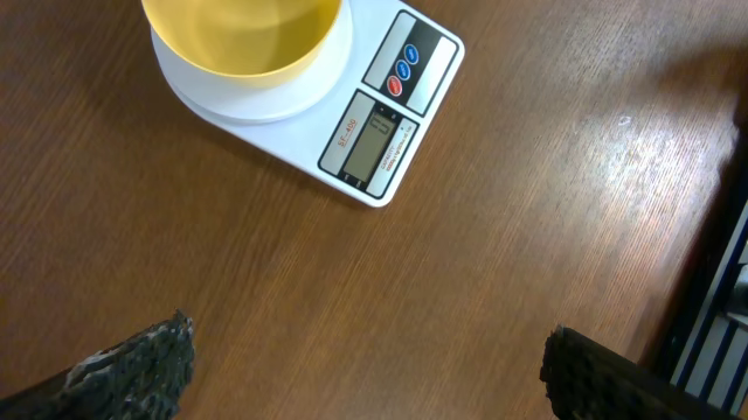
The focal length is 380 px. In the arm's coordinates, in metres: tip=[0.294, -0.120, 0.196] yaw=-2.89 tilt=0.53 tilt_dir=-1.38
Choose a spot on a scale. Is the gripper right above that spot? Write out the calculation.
Scale: at (341, 121)
Where the gripper would land: (364, 273)
Offset right in the picture ≈ -0.019 m
Offset up in the picture ≈ 0.115 m
Picture right, in the arm's axes = (cos(yaw), sin(yaw)) = (cos(-2.89), sin(-2.89)) = (-0.969, -0.249)
Picture up, in the arm's axes = (-sin(yaw), cos(yaw)) = (0.249, -0.969)
Move = offset right * picture right + offset up * picture up = -0.019 * (-0.969, -0.249) + 0.115 * (0.249, -0.969) = (0.047, -0.107) m
New position = tip + move = (0.294, -0.120) + (0.047, -0.107) = (0.341, -0.227) m
Length of the move = sqrt(0.047^2 + (-0.107)^2) = 0.117 m
Lined up (within 0.02 m)? 0.117 >= 0.02, so no
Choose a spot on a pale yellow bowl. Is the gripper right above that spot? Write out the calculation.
Pale yellow bowl: at (250, 40)
Where the gripper would land: (364, 273)
Offset right in the picture ≈ -0.081 m
Offset up in the picture ≈ 0.165 m
Picture right, in the arm's axes = (cos(yaw), sin(yaw)) = (cos(-2.89), sin(-2.89)) = (-0.969, -0.249)
Picture up, in the arm's axes = (-sin(yaw), cos(yaw)) = (0.249, -0.969)
Move = offset right * picture right + offset up * picture up = -0.081 * (-0.969, -0.249) + 0.165 * (0.249, -0.969) = (0.120, -0.140) m
New position = tip + move = (0.294, -0.120) + (0.120, -0.140) = (0.414, -0.260) m
Length of the move = sqrt(0.120^2 + (-0.140)^2) = 0.184 m
Lined up (within 0.02 m)? 0.184 >= 0.02, so no
